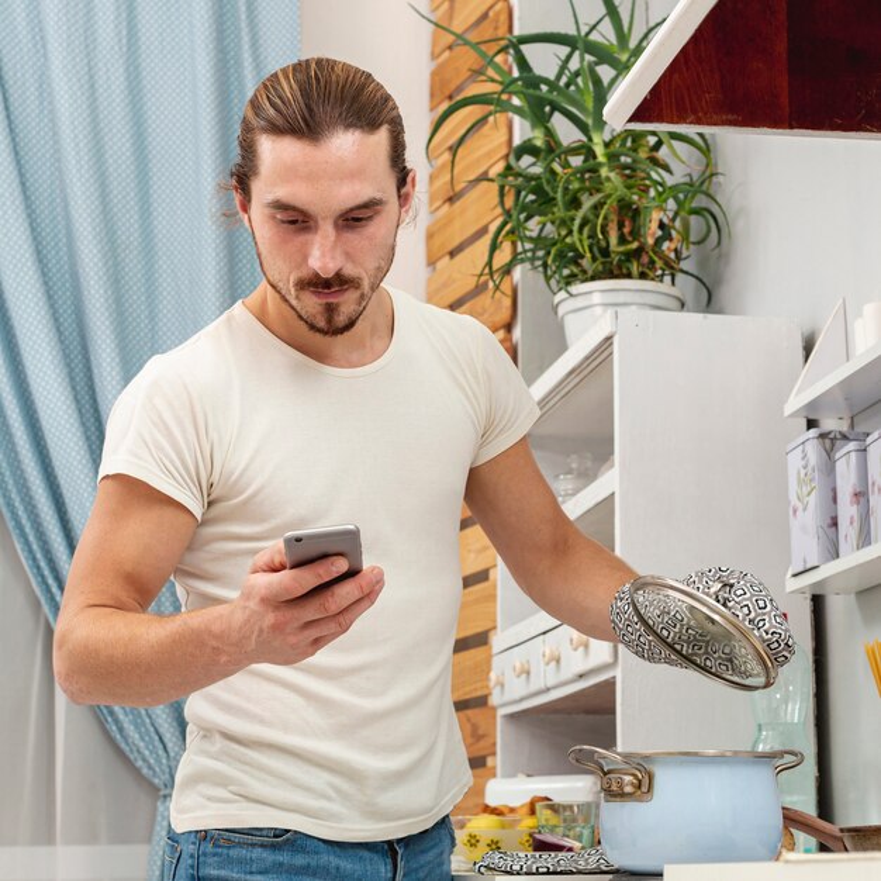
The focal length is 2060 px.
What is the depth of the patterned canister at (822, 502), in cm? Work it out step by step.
Edges: (828, 428), (795, 575)
Physical span ≈ 17.5 cm
Span in the image = sqrt((828 - 795)^2 + (575 - 428)^2) = 151 px
Depth = focal length * physical span / span in the image = 2060 * 17.5 / 151 = 238.7 cm
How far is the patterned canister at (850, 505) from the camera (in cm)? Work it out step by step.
Edges: (850, 441), (855, 552)
Physical span ≈ 12.5 cm
Span in the image = sqrt((855 - 850)^2 + (552 - 441)^2) = 111 px
Depth = focal length * physical span / span in the image = 2060 * 12.5 / 111 = 232.0 cm
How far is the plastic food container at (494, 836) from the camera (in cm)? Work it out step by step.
Edges: (455, 832), (535, 828)
Physical span ≈ 9.1 cm
Span in the image = sqrt((535 - 455)^2 + (832 - 828)^2) = 80 px
Depth = focal length * physical span / span in the image = 2060 * 9.1 / 80 = 234.3 cm
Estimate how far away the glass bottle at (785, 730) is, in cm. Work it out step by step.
Edges: (796, 641), (806, 852)
Physical span ≈ 25.7 cm
Span in the image = sqrt((806 - 796)^2 + (852 - 641)^2) = 211 px
Depth = focal length * physical span / span in the image = 2060 * 25.7 / 211 = 250.9 cm
